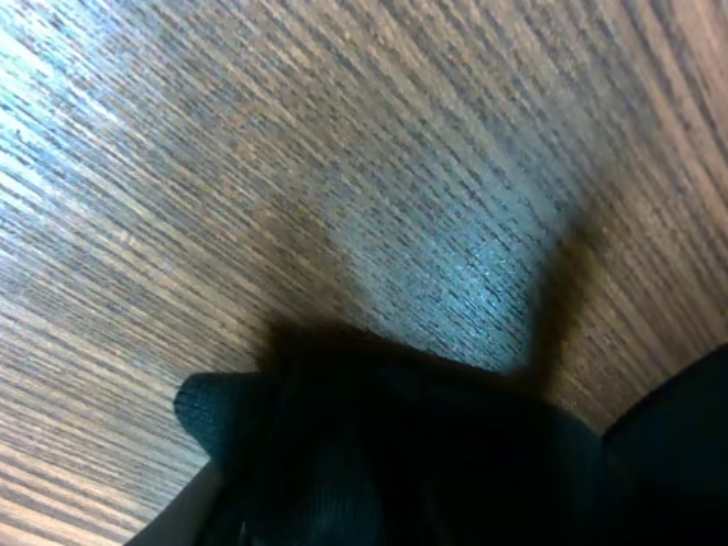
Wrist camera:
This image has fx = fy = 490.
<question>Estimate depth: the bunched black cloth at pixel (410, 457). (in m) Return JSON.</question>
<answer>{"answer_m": 0.08}</answer>
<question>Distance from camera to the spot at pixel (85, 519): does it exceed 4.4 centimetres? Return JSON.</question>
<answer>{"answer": true}</answer>
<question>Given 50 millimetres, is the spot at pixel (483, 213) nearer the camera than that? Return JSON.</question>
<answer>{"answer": false}</answer>
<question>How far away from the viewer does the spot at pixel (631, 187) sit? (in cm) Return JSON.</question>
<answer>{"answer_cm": 8}</answer>
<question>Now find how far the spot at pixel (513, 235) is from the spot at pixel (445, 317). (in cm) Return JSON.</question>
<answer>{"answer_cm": 2}</answer>
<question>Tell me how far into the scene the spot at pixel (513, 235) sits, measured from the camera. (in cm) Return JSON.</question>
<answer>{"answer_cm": 8}</answer>
